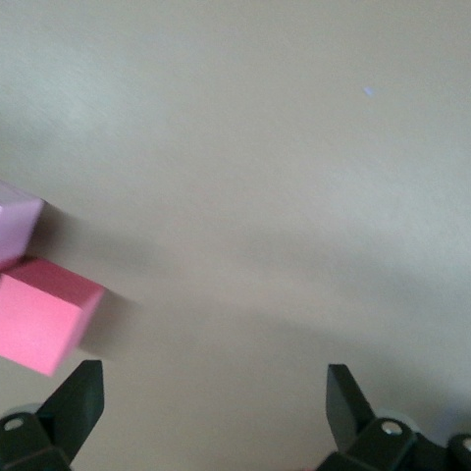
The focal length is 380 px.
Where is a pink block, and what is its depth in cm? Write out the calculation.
Location: (41, 306)
Endpoints: (16, 362), (59, 267)
Size in pixels = √((59 - 16)² + (362 - 267)²) = 104 px
Physical size ≈ 8.1 cm
Distance from the camera = focal length × physical size / size in pixels = 380 × 8.1 / 104 = 29.6 cm
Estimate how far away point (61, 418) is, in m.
0.116
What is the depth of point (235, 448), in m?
0.364
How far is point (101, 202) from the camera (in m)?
0.323
